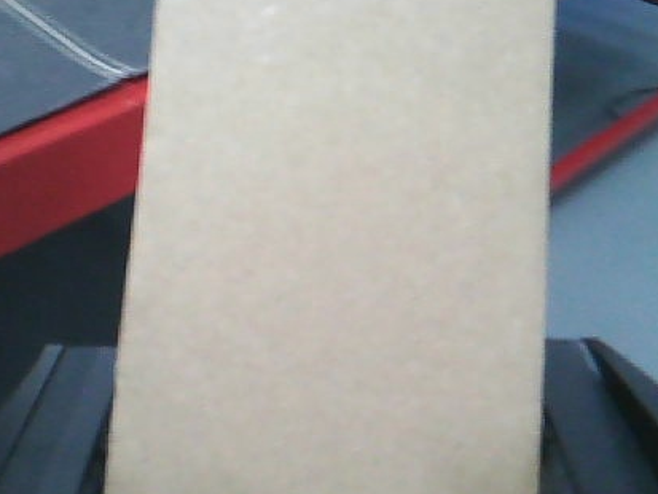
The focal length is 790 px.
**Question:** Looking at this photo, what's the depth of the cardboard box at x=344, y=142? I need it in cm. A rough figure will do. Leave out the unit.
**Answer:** 9

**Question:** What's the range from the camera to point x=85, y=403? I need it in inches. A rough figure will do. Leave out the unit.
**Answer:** 4

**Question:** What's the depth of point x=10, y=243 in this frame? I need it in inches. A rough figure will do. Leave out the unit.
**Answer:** 27

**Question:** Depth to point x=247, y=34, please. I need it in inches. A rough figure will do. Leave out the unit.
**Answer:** 4

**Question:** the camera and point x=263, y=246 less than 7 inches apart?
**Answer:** yes

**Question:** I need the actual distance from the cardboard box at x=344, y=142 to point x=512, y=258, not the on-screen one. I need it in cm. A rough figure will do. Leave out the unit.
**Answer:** 2

